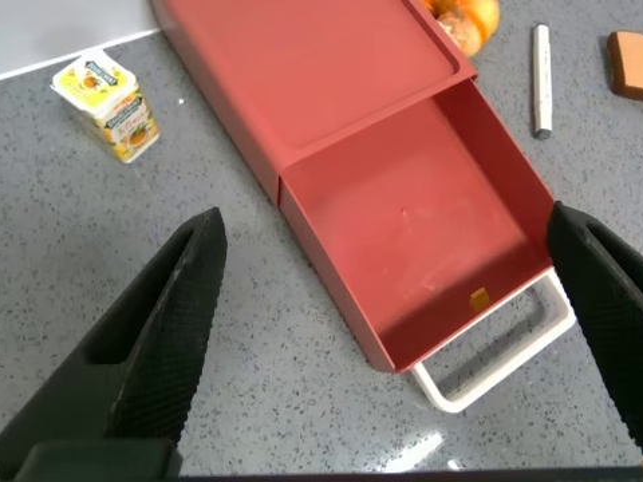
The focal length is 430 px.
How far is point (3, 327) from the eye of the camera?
1.076 feet

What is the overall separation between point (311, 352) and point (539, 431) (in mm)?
201

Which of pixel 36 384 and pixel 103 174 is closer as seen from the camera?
pixel 36 384

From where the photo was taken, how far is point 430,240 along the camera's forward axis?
38.7 cm

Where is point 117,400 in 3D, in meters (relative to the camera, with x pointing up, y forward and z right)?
(-0.025, 0.069, -0.031)

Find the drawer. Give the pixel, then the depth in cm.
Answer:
[427,229], 39.0 cm

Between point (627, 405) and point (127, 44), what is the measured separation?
46.5 centimetres

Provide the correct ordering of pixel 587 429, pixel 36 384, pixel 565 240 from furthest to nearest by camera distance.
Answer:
pixel 587 429 > pixel 36 384 > pixel 565 240

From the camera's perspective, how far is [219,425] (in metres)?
0.32

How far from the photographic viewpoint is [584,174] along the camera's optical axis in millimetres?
431

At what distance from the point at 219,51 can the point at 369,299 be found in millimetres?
228

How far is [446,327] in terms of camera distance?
362mm

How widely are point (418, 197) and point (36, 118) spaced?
338 mm

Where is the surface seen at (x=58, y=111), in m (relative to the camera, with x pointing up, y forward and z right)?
(0.112, 0.387, -0.226)

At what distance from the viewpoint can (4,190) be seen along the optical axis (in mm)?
360

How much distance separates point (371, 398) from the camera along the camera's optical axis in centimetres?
34.0

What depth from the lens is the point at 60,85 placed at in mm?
306

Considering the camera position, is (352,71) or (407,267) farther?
(407,267)
